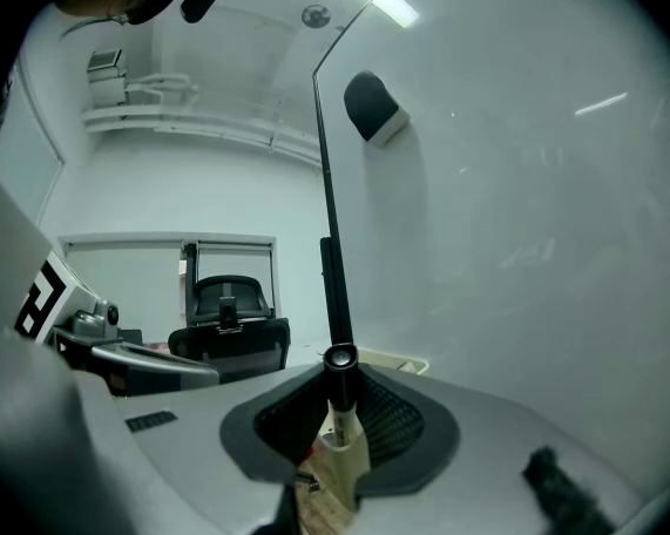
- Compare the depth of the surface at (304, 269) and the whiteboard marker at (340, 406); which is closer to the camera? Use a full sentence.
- Depth-wise, of the surface at (304, 269) and the whiteboard marker at (340, 406), the nearer is the whiteboard marker at (340, 406).
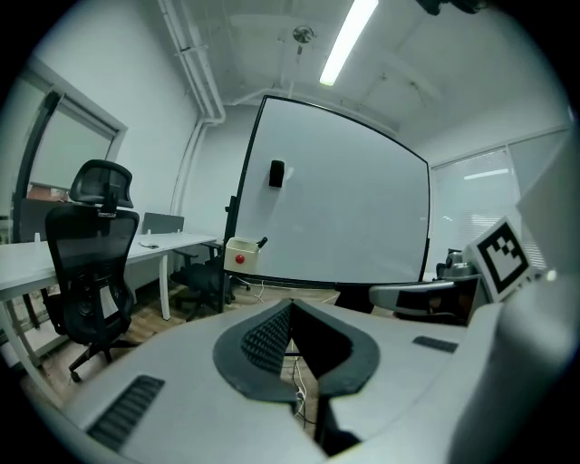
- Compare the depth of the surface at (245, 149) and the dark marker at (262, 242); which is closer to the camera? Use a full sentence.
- Depth-wise, of the surface at (245, 149) and the dark marker at (262, 242), the nearer is the dark marker at (262, 242).
